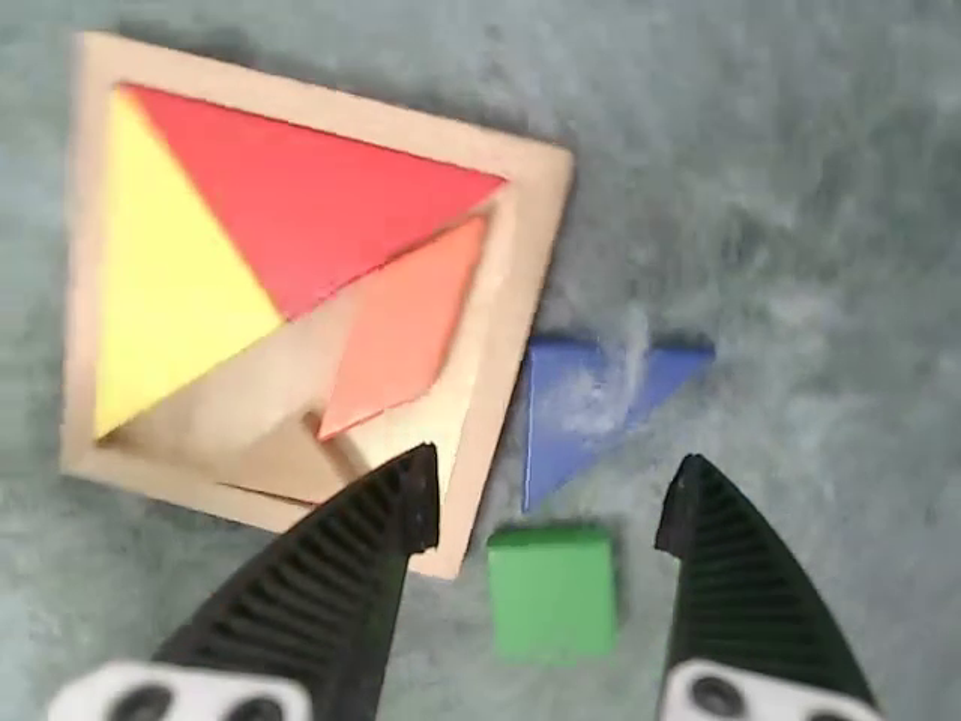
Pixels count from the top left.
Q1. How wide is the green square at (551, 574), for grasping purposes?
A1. 36 millimetres

